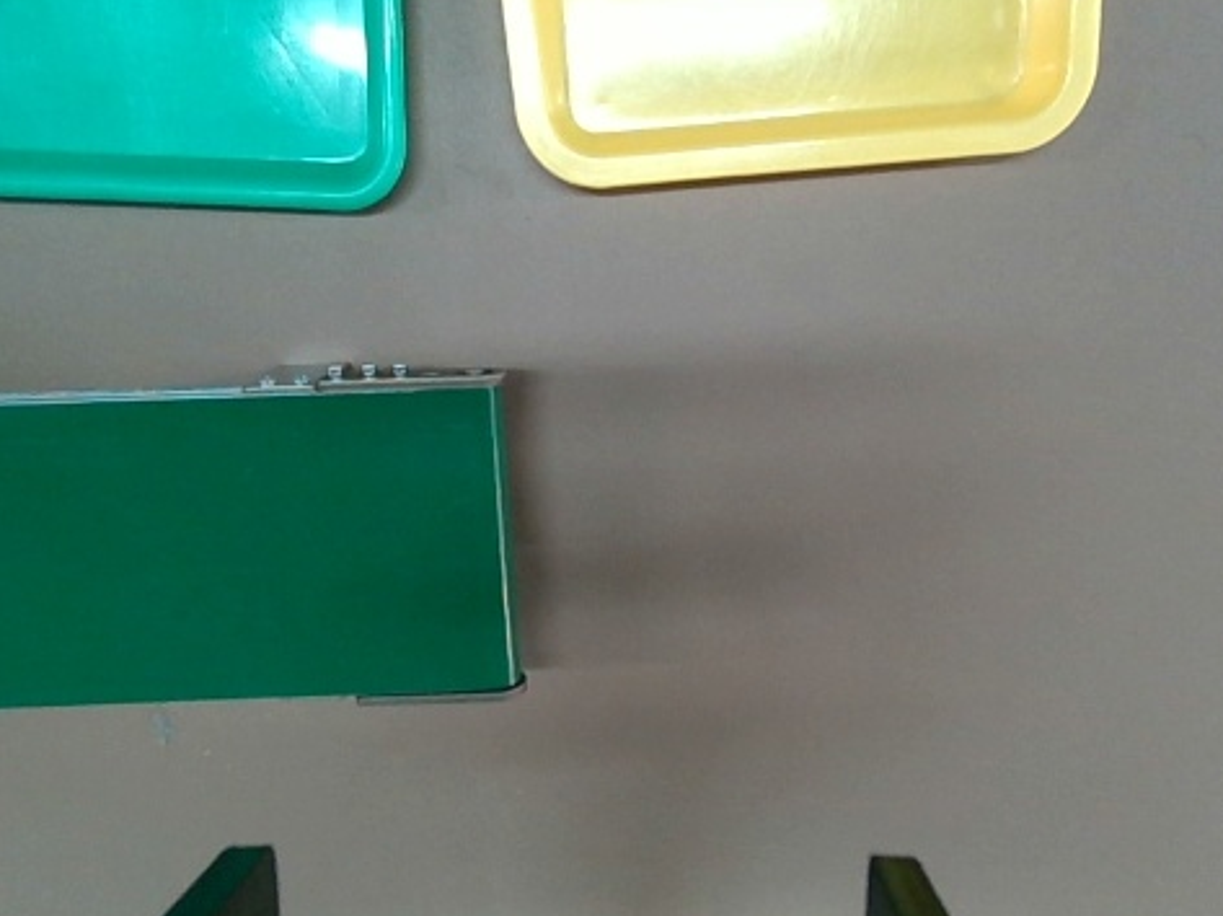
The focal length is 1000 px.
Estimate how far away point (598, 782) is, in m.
0.585
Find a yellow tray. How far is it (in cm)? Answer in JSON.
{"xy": [701, 32], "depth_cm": 46.3}
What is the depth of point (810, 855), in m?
0.604
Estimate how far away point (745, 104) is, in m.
0.474
